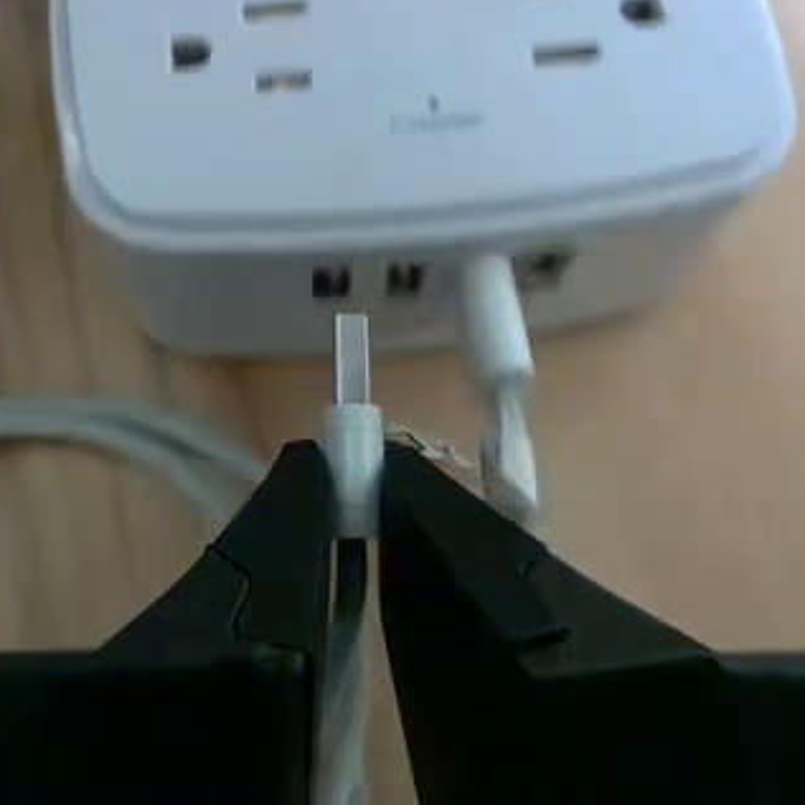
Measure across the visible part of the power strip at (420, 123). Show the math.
Physical size ≈ 9.0 cm
Endpoints: (62, 123), (791, 123)
Apparent size = 791 - 62 = 729 px
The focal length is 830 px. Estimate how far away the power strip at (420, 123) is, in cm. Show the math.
Depth = focal length * physical size / apparent size = 830 * 9.0 / 729 = 10.2 cm
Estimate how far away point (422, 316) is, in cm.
12.1
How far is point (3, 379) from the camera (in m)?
0.140
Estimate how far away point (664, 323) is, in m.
0.140
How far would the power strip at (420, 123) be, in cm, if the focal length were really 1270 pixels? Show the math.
Depth = focal length * physical size / apparent size = 1270 * 9.0 / 729 = 15.7 cm
